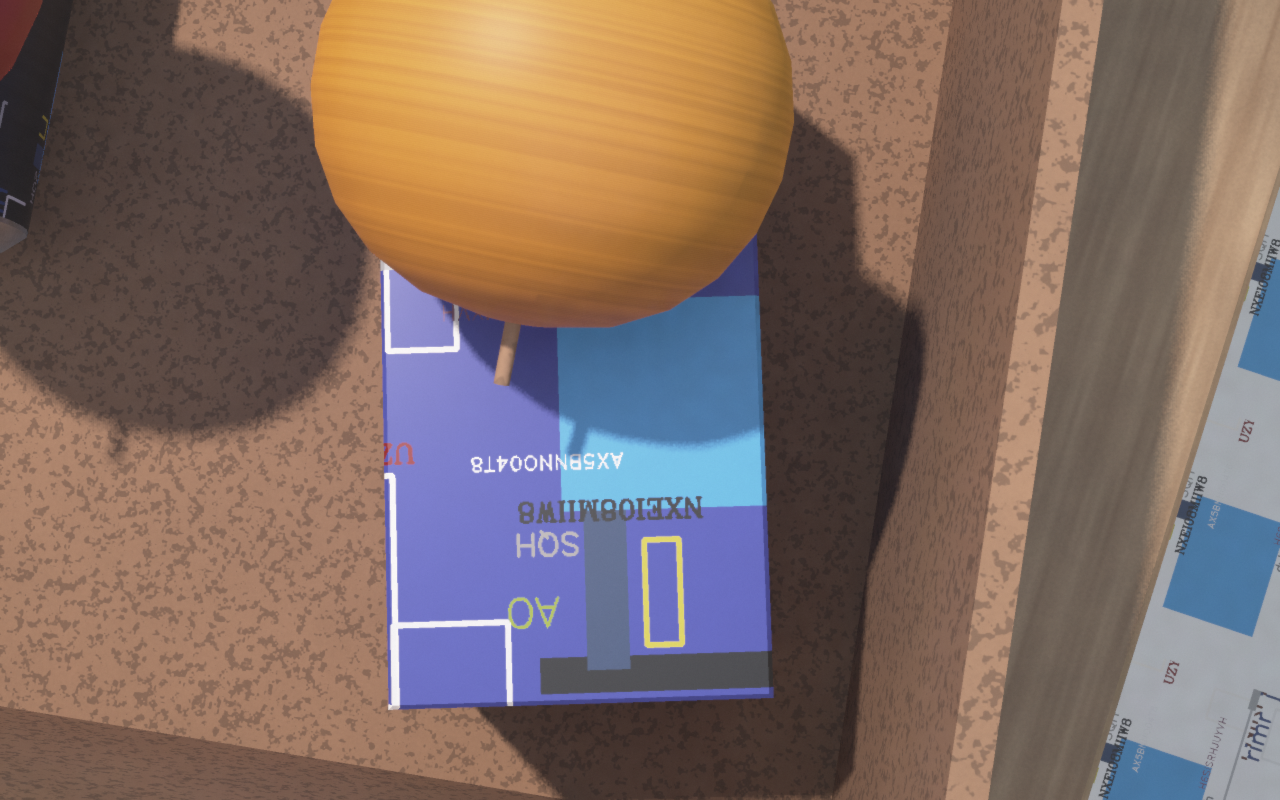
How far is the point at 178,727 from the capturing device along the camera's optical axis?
359 millimetres

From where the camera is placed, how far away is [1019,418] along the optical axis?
0.248m

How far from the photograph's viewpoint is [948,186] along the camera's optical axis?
33.5 cm

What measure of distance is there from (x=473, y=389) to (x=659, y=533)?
0.133 feet

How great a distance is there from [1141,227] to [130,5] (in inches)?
9.11

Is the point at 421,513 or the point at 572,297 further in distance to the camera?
the point at 421,513

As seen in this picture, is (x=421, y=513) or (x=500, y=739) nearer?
(x=421, y=513)

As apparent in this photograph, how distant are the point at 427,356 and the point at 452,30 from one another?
0.080 metres

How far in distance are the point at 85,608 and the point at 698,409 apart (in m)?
0.157

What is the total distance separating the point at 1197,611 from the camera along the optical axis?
1.081m

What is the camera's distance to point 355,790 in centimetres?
32.9

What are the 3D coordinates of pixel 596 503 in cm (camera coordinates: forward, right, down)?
(28.5, -0.7, 1.8)

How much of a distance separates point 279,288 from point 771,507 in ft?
0.389

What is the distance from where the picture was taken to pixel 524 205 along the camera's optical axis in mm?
223

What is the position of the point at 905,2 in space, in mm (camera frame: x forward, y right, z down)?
(372, 59, -89)

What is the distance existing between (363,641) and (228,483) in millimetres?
45

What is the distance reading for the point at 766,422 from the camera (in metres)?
0.365

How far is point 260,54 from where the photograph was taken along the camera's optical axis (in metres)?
0.371

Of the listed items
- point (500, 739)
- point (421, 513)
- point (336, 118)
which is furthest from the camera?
point (500, 739)

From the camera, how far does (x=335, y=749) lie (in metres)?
0.359

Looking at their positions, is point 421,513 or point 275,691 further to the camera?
point 275,691

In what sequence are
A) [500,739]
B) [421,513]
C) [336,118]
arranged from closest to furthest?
[336,118], [421,513], [500,739]

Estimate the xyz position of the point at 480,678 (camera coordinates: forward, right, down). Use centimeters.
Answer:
(28.2, -2.7, 4.7)
